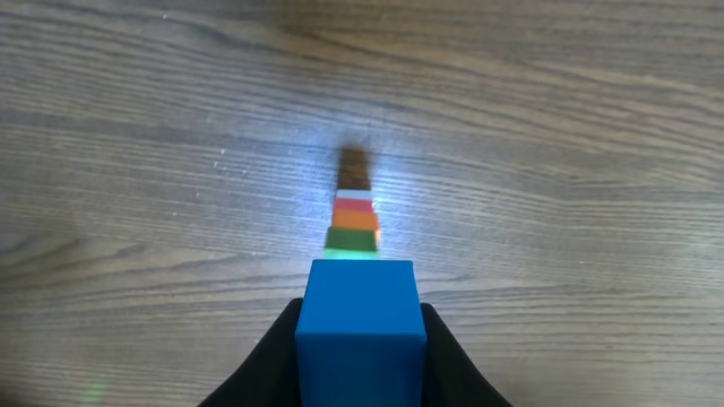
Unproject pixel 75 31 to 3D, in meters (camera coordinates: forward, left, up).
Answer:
(0.228, 0.177, 0.109)

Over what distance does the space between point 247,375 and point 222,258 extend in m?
0.238

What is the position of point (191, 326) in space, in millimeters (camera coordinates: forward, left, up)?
(303, 138, -98)

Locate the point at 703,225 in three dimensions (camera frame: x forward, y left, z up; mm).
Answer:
(290, -271, -14)

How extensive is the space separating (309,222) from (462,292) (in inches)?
5.35

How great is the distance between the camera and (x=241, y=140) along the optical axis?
254mm

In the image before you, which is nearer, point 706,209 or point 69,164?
point 69,164

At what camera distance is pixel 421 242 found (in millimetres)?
284

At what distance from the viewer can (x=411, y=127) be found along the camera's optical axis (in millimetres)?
255

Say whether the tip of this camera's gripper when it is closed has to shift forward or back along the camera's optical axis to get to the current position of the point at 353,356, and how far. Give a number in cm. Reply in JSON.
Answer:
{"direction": "back", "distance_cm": 2.7}

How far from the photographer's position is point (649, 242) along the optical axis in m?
0.293

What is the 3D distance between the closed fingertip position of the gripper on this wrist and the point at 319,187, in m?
0.176

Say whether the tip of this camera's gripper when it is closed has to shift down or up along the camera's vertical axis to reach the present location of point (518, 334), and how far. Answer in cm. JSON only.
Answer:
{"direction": "down", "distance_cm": 7.8}

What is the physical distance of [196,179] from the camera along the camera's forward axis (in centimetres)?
26.2

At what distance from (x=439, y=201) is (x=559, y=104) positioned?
0.346ft

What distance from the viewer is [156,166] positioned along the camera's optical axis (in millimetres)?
258

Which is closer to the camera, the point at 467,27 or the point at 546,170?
the point at 467,27

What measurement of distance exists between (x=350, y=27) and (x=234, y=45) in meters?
0.074

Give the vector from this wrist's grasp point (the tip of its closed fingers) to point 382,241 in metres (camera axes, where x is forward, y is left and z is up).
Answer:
(0.184, -0.017, 0.005)

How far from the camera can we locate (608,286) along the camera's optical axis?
0.305 metres

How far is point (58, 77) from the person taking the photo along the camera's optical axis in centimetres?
23.6

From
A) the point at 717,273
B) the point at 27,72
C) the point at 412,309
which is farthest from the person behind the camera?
the point at 717,273

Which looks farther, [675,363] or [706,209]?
[675,363]

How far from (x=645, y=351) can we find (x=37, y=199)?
50.9cm

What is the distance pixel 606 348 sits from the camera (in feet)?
1.072

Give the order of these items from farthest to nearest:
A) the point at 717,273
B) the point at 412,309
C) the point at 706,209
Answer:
the point at 717,273 → the point at 706,209 → the point at 412,309

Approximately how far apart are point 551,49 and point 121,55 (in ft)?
0.912
